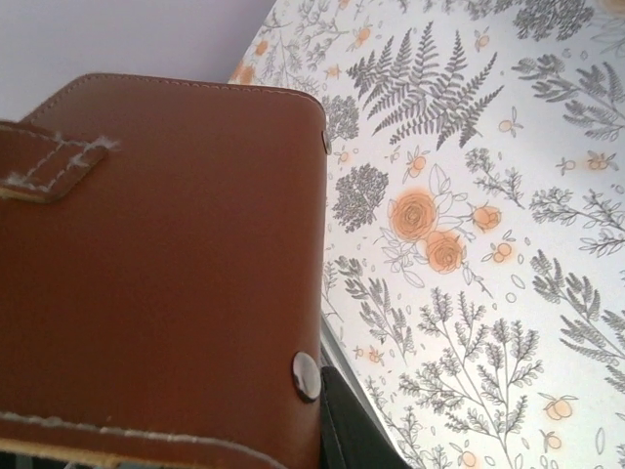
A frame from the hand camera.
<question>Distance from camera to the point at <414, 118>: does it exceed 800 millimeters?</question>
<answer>no</answer>
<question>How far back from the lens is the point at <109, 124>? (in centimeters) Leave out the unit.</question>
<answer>9.4</answer>
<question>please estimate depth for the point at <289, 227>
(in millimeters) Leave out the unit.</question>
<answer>79</answer>
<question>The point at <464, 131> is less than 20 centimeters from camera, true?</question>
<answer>no</answer>
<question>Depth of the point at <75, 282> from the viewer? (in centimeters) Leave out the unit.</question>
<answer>6.3</answer>
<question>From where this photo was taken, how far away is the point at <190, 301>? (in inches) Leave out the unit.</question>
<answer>2.5</answer>
